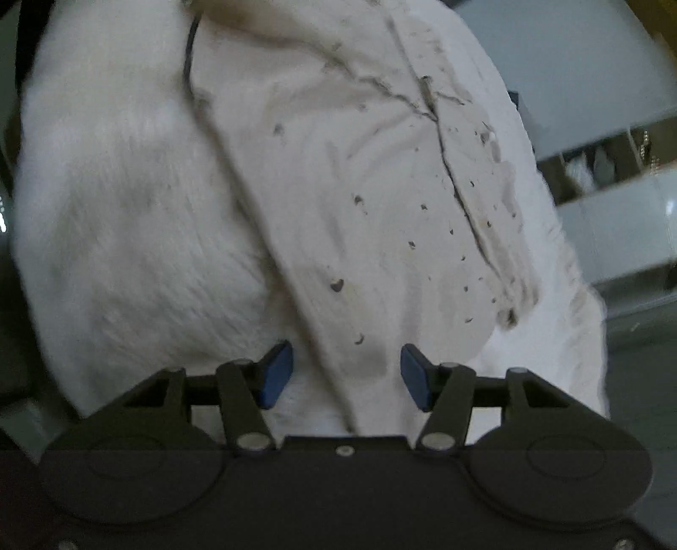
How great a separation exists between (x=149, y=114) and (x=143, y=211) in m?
0.058

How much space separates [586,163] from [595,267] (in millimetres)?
781

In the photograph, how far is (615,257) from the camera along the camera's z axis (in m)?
1.674

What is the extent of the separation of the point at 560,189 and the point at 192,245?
8.166ft

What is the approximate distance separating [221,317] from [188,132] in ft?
0.327

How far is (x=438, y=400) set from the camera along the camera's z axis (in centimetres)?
7.5

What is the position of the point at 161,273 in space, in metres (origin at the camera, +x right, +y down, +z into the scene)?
(-0.079, -0.006, 0.117)

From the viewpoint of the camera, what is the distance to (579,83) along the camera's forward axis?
62.27 inches

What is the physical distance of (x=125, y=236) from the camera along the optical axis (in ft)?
0.357

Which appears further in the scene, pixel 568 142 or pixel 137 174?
pixel 568 142

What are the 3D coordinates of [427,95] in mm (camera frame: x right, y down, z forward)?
(108, -259, 360)

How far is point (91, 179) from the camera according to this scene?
0.323ft

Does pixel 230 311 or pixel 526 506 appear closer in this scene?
pixel 526 506

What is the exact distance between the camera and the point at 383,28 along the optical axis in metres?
0.341

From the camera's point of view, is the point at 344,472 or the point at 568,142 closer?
the point at 344,472

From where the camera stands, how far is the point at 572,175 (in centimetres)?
178.2

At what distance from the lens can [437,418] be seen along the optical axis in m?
0.066

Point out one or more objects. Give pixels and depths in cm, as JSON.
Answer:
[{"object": "blanket", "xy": [127, 212], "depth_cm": 11.1}]
